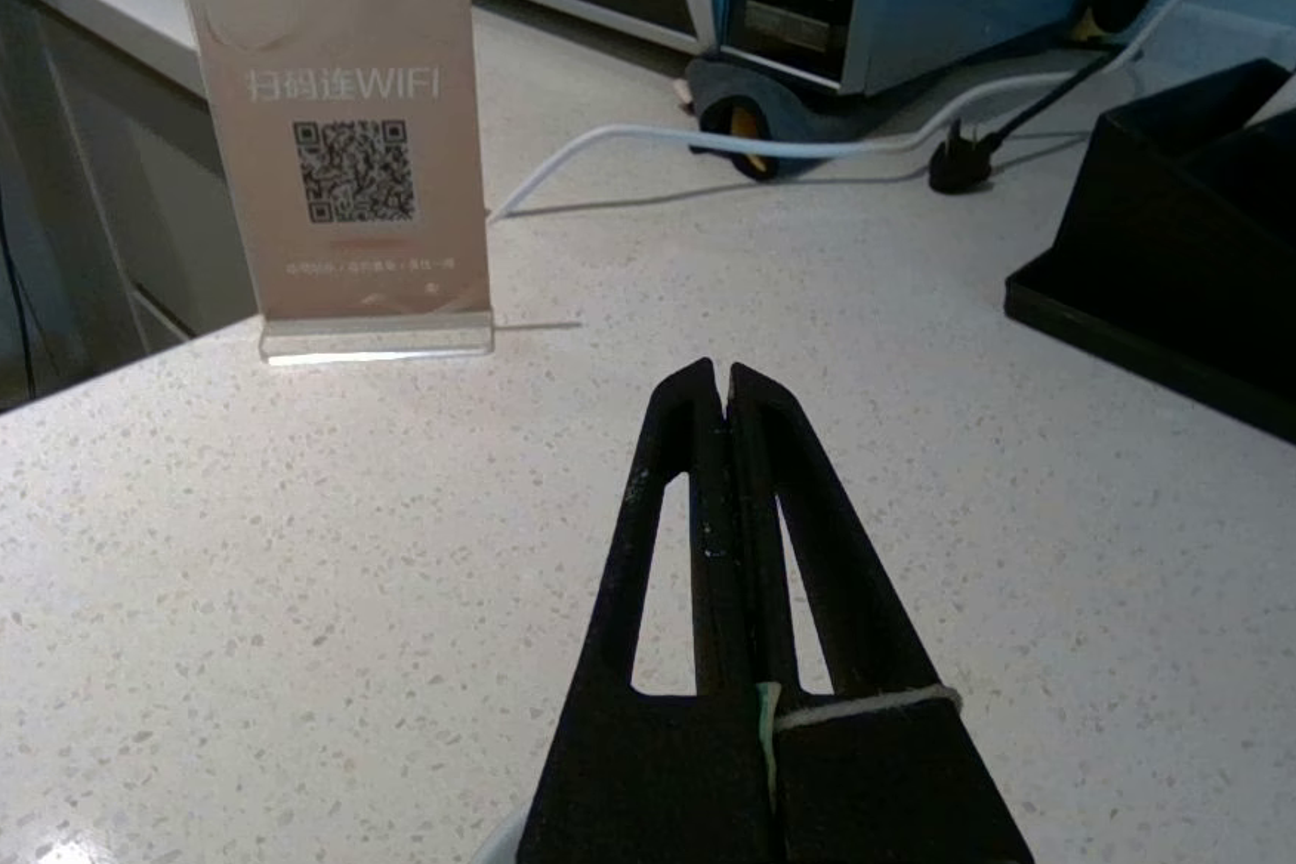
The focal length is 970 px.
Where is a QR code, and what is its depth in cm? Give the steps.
Pixel: (351, 151)
Edges: (301, 173), (410, 169)
Apparent span = √((410 - 301)² + (173 - 169)²) = 109 px
Physical span ≈ 4.3 cm
Distance = focal length × physical span / apparent span = 970 × 4.3 / 109 = 38.3 cm
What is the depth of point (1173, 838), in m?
0.267
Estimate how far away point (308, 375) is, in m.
0.409
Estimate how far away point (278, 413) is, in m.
0.389
